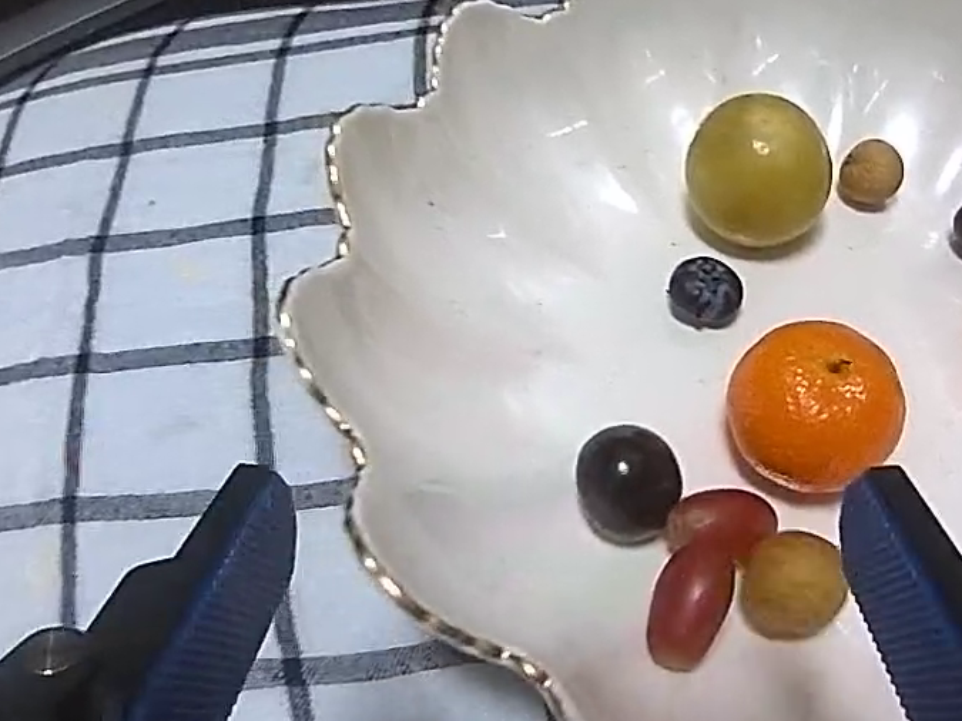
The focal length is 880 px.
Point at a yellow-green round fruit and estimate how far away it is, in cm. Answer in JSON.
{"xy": [760, 171], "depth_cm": 26.5}
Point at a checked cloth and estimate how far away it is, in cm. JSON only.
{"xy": [9, 307], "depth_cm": 26.6}
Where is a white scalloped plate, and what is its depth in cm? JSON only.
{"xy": [522, 164], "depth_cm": 28.3}
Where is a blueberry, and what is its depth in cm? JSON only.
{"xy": [703, 292], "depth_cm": 26.0}
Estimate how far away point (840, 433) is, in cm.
20.7
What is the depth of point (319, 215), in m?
0.304
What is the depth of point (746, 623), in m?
0.197
